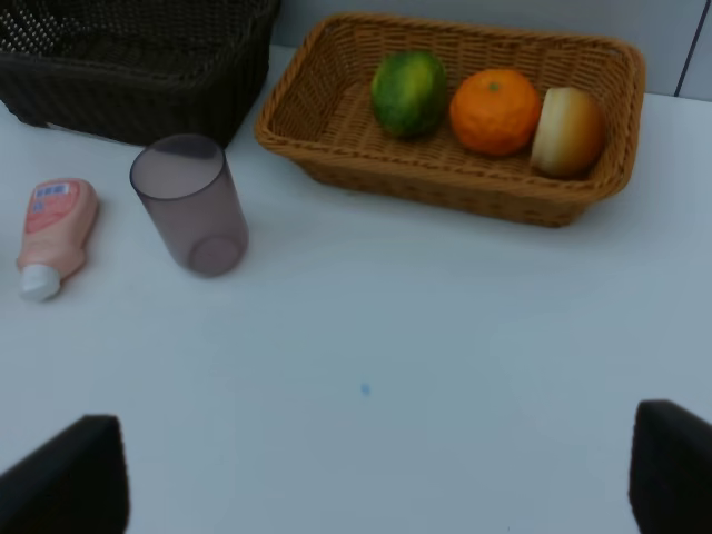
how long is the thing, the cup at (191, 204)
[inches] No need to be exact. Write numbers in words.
four inches
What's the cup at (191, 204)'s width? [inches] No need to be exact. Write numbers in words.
two inches
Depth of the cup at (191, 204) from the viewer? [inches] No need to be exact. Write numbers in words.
seventeen inches
